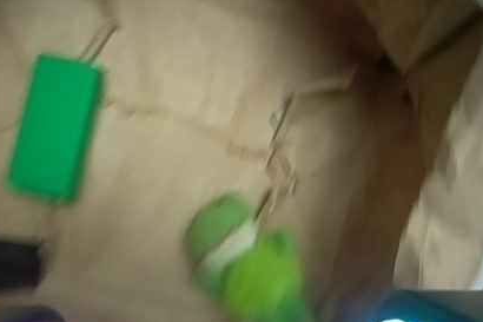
**how long the green rectangular block is?
(A) 13 cm
(B) 59 cm
(C) 6 cm
(D) 28 cm**
C

**Teleop here, how wide is the green rectangular block so I can set the jaws?**
3 cm

**Camera-to-green rectangular block range?
(A) 79 cm
(B) 166 cm
(C) 18 cm
(D) 37 cm**
C

